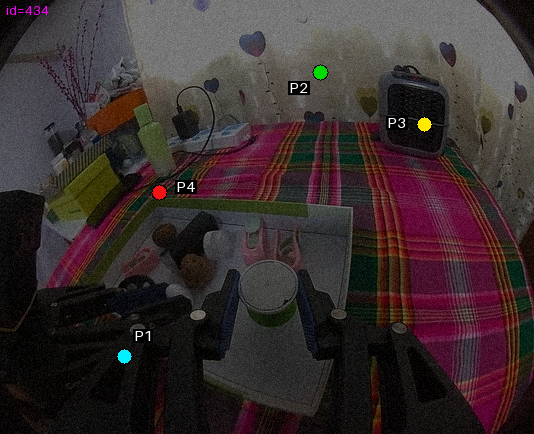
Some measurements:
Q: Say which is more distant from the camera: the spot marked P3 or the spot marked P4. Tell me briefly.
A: The spot marked P4, I'd say.
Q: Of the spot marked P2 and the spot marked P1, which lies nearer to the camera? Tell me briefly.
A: The spot marked P1 is in front.
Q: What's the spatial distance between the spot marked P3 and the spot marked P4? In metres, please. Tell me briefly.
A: About 0.443 meters.
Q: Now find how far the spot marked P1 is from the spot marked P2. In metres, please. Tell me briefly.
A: Approximately 0.520 meters.
